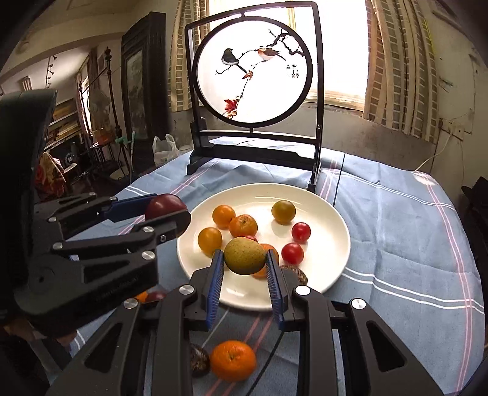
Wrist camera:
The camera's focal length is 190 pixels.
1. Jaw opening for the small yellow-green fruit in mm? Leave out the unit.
27
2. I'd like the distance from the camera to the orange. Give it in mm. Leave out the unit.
125
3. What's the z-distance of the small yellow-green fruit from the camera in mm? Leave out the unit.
113
